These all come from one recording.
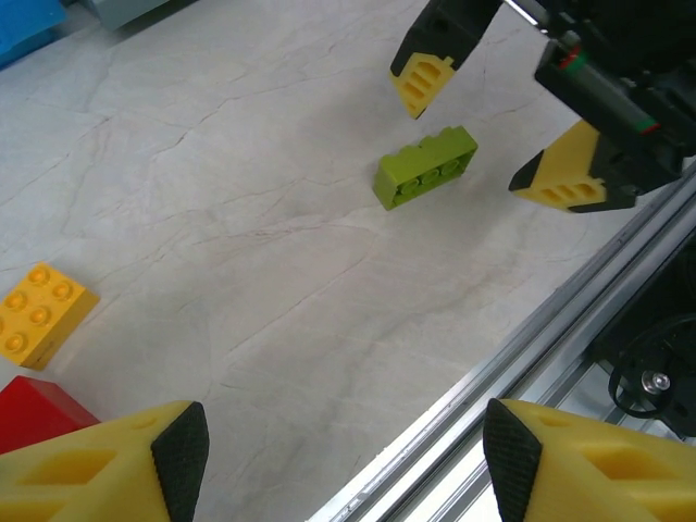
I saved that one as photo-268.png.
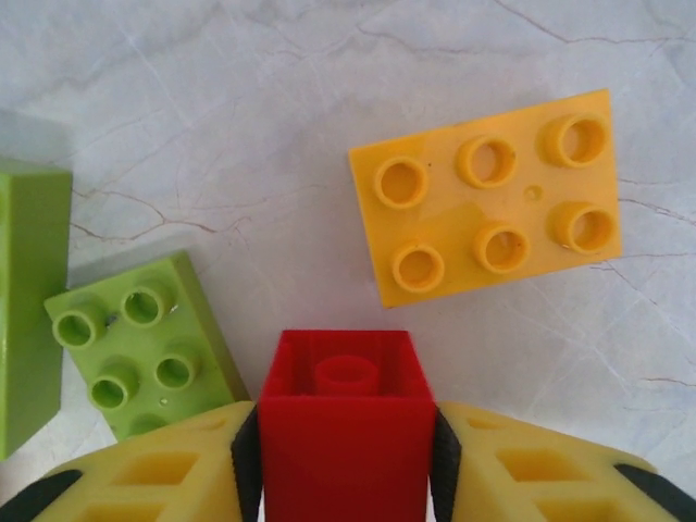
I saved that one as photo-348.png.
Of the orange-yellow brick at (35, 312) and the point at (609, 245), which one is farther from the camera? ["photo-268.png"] The point at (609, 245).
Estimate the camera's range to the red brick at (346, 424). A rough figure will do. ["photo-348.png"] Roughly 8 cm.
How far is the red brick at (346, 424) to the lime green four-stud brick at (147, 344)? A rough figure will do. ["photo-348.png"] Roughly 5 cm.
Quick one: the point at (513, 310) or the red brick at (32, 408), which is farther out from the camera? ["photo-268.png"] The point at (513, 310).
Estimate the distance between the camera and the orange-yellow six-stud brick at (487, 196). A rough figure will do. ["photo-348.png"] Roughly 8 cm.
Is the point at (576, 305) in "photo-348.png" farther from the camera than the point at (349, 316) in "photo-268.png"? No.
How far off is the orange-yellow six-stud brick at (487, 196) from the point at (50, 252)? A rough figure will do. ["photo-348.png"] Roughly 9 cm.
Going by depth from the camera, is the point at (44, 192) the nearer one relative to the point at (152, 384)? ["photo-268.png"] No.
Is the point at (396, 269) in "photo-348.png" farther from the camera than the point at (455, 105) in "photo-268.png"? No.
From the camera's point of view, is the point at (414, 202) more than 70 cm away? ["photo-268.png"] No.
